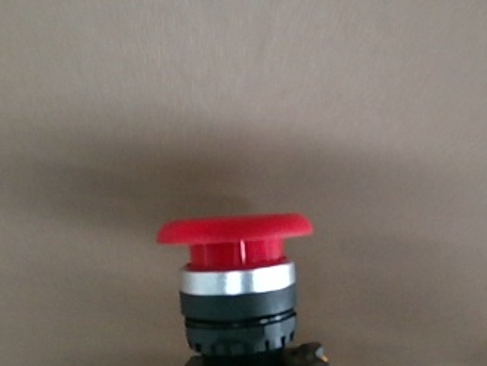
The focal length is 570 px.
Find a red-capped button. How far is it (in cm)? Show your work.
Location: (233, 241)
Edges: (233, 216), (236, 267)
Size in pixels = sqrt((236 - 233)**2 + (267 - 216)**2) = 51 px
Actual size ~ 1.3 cm
Depth = focal length * actual size / size in pixels = 570 * 1.3 / 51 = 14.5 cm
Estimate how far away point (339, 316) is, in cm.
21.5
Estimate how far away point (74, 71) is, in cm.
18.8
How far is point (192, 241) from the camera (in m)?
0.138
